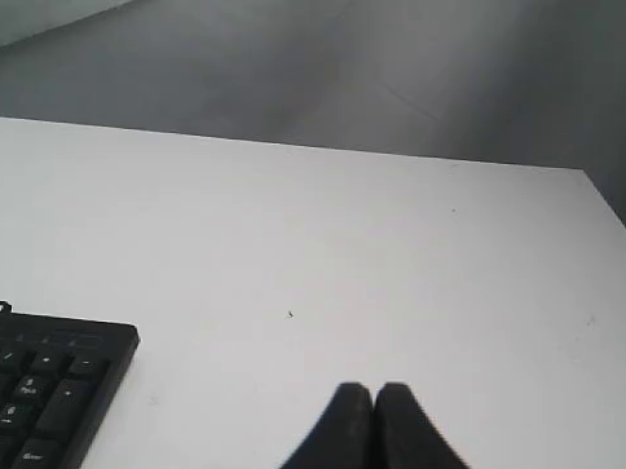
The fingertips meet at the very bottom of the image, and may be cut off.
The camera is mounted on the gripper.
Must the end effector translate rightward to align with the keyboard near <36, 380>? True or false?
False
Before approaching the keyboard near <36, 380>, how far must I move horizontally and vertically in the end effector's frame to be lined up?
Left: 16.5 cm, down: 8.5 cm
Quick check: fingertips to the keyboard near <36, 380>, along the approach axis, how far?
Approx. 18.9 cm
